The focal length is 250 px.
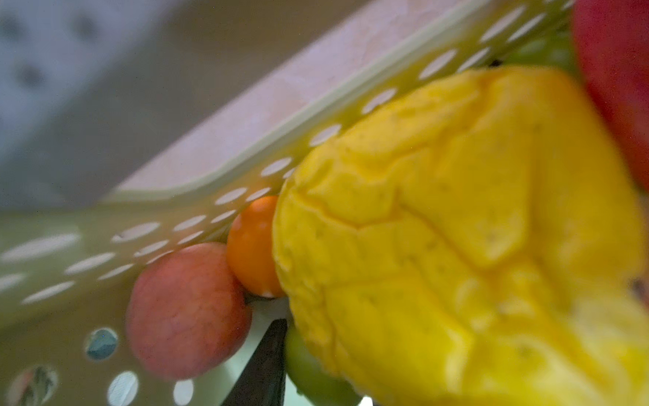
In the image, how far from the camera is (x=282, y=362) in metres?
0.081

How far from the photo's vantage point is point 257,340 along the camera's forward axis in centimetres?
10.0

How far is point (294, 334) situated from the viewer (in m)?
0.078

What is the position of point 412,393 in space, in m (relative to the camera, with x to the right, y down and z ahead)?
(0.014, 0.028, 0.041)

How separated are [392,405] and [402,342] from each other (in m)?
0.014

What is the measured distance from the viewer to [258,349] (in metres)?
0.076

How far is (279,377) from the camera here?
0.077 metres

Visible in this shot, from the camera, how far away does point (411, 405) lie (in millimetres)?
42

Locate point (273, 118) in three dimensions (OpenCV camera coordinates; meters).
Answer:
(-0.010, -0.016, 0.048)

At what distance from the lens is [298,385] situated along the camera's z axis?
0.253 feet

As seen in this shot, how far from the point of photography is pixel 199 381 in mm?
90

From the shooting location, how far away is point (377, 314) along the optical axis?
0.142ft

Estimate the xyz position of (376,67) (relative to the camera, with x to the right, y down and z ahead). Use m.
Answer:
(0.010, -0.025, 0.047)
